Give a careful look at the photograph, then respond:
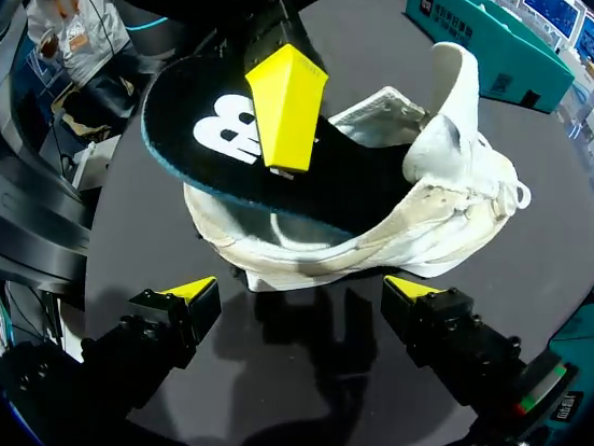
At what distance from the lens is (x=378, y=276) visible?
0.19 m

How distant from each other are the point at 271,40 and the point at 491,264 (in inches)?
10.44

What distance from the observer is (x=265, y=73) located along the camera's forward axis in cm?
6.7

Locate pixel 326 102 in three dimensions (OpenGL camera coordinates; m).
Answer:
(0.037, 0.149, -0.255)

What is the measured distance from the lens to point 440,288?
0.573 feet

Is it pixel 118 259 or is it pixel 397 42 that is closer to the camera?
pixel 118 259

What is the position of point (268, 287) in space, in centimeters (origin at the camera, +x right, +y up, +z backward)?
(-2.4, -5.4, -18.5)

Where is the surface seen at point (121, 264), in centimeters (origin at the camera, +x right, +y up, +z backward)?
(-20.9, -5.6, -21.0)

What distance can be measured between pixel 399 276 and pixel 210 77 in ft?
0.65

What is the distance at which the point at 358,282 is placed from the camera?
0.19 meters

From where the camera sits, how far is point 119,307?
193 millimetres

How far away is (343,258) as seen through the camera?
0.11m

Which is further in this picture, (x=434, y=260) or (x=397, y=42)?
(x=397, y=42)

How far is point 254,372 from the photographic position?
0.551ft

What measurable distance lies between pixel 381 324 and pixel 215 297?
0.14 metres

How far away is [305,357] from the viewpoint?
0.17 meters

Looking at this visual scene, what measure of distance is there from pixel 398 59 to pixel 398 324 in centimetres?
39.0

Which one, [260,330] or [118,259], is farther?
[118,259]

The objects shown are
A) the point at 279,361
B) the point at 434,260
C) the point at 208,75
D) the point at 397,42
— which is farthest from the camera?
the point at 397,42

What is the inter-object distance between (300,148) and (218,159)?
0.03 m

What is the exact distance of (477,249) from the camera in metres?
0.15

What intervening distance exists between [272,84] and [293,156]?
0.086ft

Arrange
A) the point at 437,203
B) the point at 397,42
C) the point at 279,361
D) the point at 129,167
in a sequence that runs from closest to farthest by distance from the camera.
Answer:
1. the point at 437,203
2. the point at 279,361
3. the point at 129,167
4. the point at 397,42
